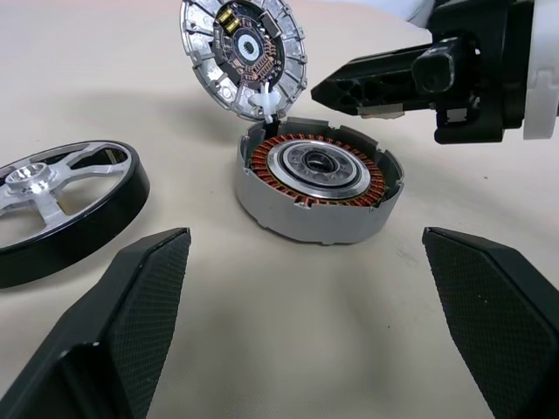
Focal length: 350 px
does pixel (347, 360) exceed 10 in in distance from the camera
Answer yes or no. no
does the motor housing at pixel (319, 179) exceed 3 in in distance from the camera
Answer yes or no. yes
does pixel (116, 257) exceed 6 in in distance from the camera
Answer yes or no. no
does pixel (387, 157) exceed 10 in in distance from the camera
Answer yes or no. no
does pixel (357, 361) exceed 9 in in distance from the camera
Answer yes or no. no
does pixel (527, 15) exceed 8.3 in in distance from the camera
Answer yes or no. no
